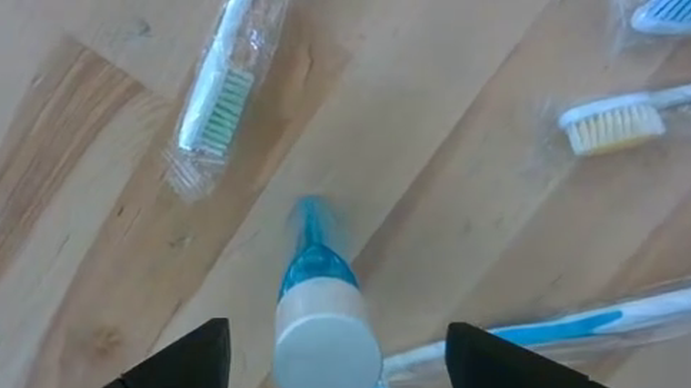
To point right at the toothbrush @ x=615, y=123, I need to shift 12.1 cm to the right and 4.4 cm up.
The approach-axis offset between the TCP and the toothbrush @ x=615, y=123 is 10.2 cm.
